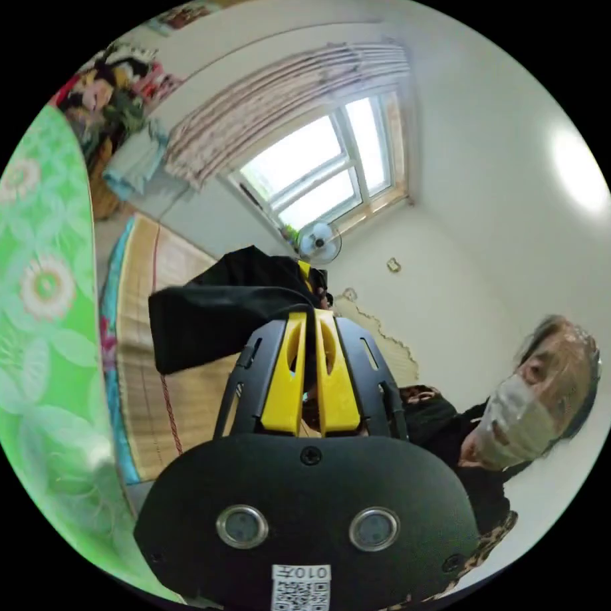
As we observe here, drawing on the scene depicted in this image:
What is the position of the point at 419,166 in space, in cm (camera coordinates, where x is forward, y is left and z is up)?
(228.6, -192.6, 235.5)

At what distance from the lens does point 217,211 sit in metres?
1.872

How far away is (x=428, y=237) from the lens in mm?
2840

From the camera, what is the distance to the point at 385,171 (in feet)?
9.272

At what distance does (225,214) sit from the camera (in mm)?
1959

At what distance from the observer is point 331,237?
7.874ft

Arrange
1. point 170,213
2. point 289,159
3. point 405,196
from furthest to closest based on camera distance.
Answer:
point 405,196 → point 289,159 → point 170,213

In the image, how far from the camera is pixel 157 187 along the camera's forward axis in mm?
1242

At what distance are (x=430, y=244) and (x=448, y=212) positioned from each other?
0.715m

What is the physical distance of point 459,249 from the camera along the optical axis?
2552 mm

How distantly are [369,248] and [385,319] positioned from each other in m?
1.325

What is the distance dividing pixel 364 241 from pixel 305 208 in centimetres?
123.3

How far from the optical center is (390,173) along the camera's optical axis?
9.193 ft

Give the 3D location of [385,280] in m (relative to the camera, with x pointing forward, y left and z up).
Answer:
(2.960, -1.336, 0.418)

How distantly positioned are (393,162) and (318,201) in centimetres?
161.9

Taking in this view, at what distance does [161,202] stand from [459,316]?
13.679 feet

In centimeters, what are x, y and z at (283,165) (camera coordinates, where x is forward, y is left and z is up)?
(219.1, 29.6, 197.0)

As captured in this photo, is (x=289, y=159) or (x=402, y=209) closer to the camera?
(x=289, y=159)

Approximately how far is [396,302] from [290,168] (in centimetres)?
259.6

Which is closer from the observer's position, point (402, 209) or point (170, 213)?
point (170, 213)

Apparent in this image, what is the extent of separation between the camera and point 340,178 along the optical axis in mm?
2707

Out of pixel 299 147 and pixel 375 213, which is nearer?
pixel 299 147

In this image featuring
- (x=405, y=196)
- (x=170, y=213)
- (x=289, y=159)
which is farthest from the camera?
(x=405, y=196)
